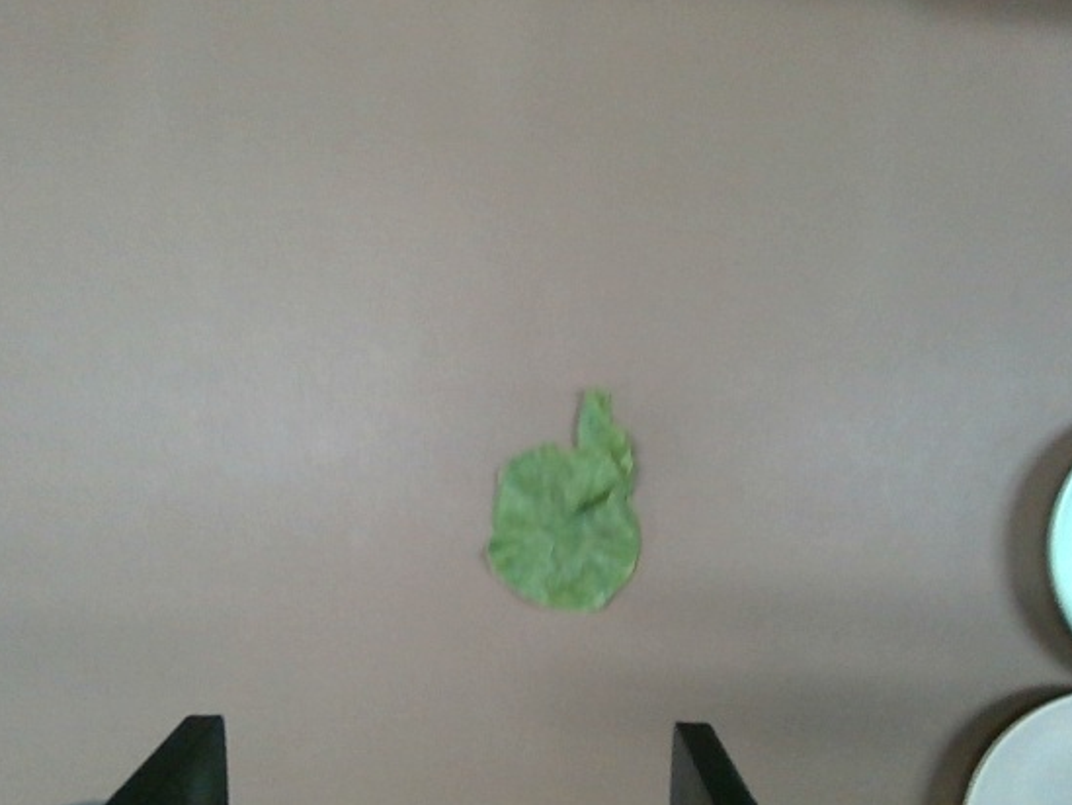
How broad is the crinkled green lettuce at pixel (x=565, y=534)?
0.093 m.
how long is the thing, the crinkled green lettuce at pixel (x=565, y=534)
0.151 m.
